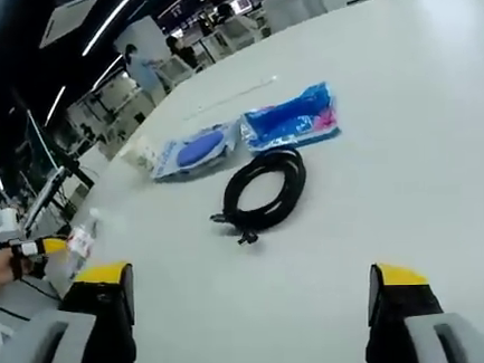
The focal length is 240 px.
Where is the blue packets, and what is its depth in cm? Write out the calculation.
Location: (292, 117)
Opposite edges: (245, 142), (334, 106)
Apparent size = sqrt((334 - 245)^2 + (142 - 106)^2) = 96 px
Real size: about 13.3 cm
Distance = focal length * real size / apparent size = 240 * 13.3 / 96 = 33.2 cm
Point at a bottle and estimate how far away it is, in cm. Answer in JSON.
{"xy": [81, 239], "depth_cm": 37.9}
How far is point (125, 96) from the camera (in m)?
4.891
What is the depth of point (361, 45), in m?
0.418
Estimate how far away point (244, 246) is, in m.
0.221
